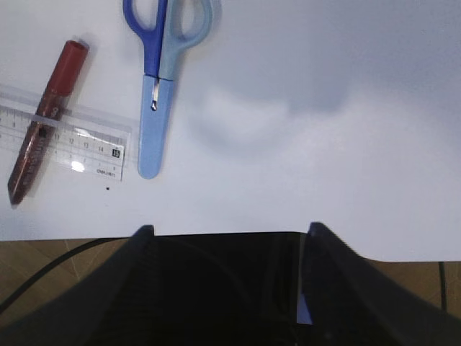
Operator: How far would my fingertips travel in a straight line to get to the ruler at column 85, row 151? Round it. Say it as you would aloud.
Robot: Fifteen centimetres.
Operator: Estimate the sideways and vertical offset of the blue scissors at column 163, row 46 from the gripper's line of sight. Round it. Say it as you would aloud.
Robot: Left by three centimetres, up by five centimetres.
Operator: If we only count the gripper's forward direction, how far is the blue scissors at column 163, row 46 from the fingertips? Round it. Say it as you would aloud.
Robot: Eleven centimetres.
